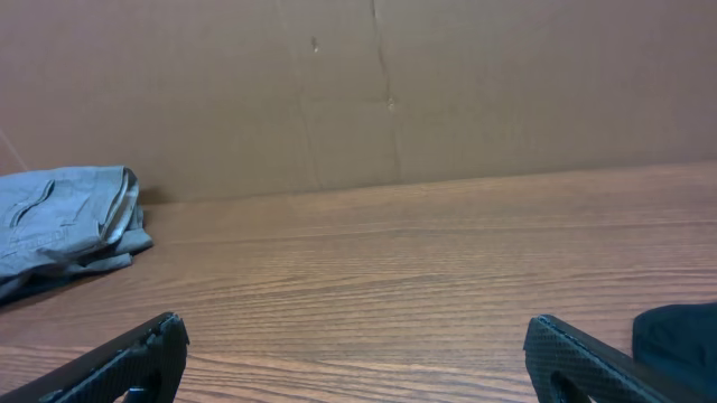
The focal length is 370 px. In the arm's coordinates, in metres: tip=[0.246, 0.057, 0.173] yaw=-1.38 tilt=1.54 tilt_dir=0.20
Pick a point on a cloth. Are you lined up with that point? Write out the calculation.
Cloth: at (676, 328)
Where the gripper would land if lowered vertically: below the picture
Error right in the picture ≈ 0.218 m
Error up in the picture ≈ 0.138 m
Picture right, in the arm's axes = (cos(yaw), sin(yaw)) = (cos(-1.38), sin(-1.38)) = (0.190, -0.982)
Picture up, in the arm's axes = (-sin(yaw), cos(yaw)) = (0.982, 0.190)
Move = error right * picture right + error up * picture up = 0.218 * (0.190, -0.982) + 0.138 * (0.982, 0.190) = (0.177, -0.188) m
Target = tip + move = (0.246, 0.057) + (0.177, -0.188) = (0.423, -0.131) m
Distance to move = sqrt(0.177^2 + (-0.188)^2) = 0.258 m
Lined up (within 0.02 m)? 0.258 >= 0.02, so no
